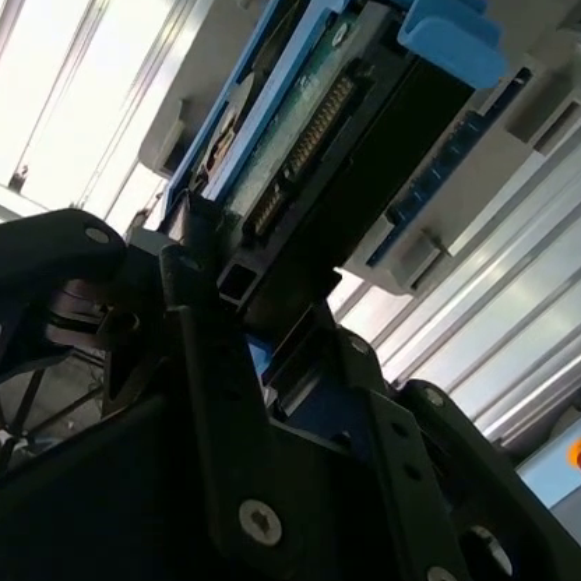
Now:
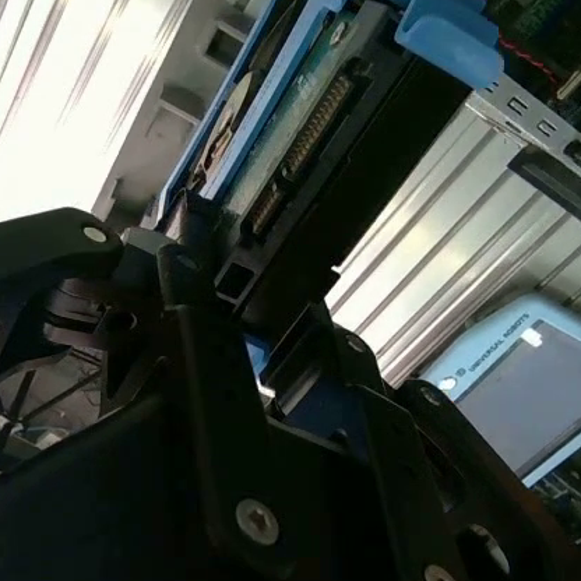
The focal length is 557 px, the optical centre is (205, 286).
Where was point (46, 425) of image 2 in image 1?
[53, 437]
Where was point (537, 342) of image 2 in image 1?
out of view
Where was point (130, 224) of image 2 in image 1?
hidden
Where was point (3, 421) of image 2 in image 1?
[5, 435]
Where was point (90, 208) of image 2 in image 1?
[137, 148]
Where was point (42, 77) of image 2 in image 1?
out of view
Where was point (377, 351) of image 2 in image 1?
[534, 361]
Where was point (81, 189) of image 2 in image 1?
[125, 116]
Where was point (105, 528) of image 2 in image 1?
on the gripper
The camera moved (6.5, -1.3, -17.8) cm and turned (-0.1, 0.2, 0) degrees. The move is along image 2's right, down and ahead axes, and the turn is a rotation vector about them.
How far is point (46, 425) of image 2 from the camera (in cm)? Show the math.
Same point in image 1: (53, 437)
Lens distortion: small
With the camera's turn undone = (53, 437) rotated by (0.1, -0.2, 0) degrees = (51, 436)
Parallax in y = 436 − 425 = 11 px
Pixels from centre = 436 − 286 = 150 px
Depth = (focal length × move down − pixels from centre × move ahead) / parallax = (557 × (-1.3) − 150 × (-17.8)) / 11 = (-724.1 − (-2670)) / 11 = 1945.9 / 11 = 176.9 cm
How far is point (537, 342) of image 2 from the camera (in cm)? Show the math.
Same point in image 1: out of view, so can't triangulate
Depth by eye ≈ 55.2 cm
